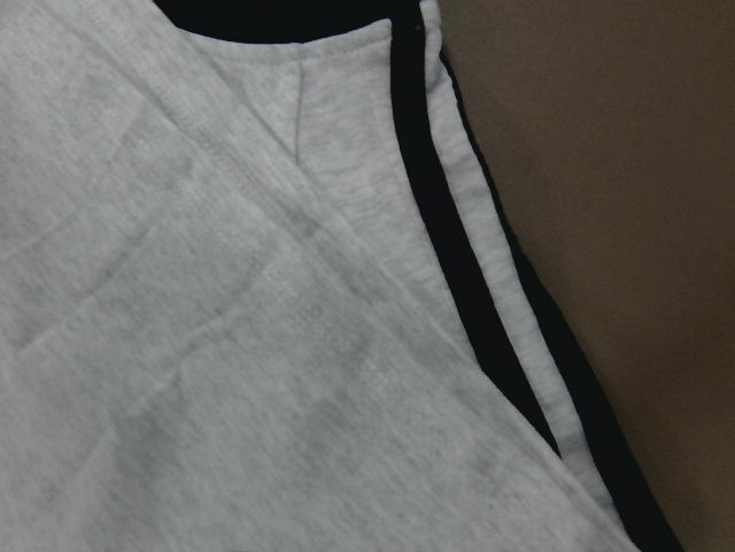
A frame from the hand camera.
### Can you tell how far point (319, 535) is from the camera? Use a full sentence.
The distance from the camera to point (319, 535) is 0.165 metres.

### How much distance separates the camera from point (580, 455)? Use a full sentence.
The z-distance from the camera to point (580, 455) is 0.160 metres.

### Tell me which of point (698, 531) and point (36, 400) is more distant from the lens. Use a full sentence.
In this photo, of point (698, 531) and point (36, 400), the more distant one is point (36, 400).

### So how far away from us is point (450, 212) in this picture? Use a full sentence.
Point (450, 212) has a depth from the camera of 0.171 metres.

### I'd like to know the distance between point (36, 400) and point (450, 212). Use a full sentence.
A string stretched from point (36, 400) to point (450, 212) would measure 0.154 metres.

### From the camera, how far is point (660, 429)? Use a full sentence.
Point (660, 429) sits 0.159 metres from the camera.

